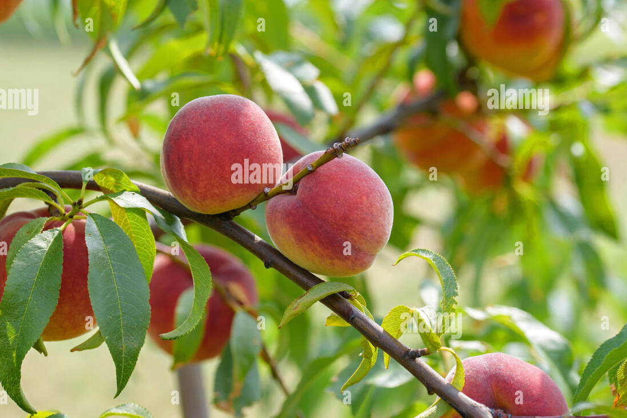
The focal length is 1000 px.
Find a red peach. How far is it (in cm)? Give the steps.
Location: (508, 387)
Edge pixels: (447, 378), (563, 396)
Size in the image = sqrt((563 - 447)^2 + (396 - 378)^2) = 117 px
Real size ≈ 7.0 cm
Distance from the camera = focal length * real size / size in the image = 1000 * 7.0 / 117 = 59.8 cm
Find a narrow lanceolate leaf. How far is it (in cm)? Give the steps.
Location: (26, 308)
Edge pixels: (6, 392), (48, 229)
Size in the image = sqrt((48 - 6)^2 + (392 - 229)^2) = 168 px
Real size ≈ 9.0 cm
Distance from the camera = focal length * real size / size in the image = 1000 * 9.0 / 168 = 53.6 cm
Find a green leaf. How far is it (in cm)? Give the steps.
Location: (117, 293)
Edge pixels: (102, 216), (122, 389)
Size in the image = sqrt((122 - 102)^2 + (389 - 216)^2) = 174 px
Real size ≈ 9.3 cm
Distance from the camera = focal length * real size / size in the image = 1000 * 9.3 / 174 = 53.4 cm
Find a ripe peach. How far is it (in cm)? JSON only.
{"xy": [70, 274], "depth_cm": 59.1}
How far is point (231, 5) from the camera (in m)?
0.712
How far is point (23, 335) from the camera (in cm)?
52.9
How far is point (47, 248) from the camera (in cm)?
55.1
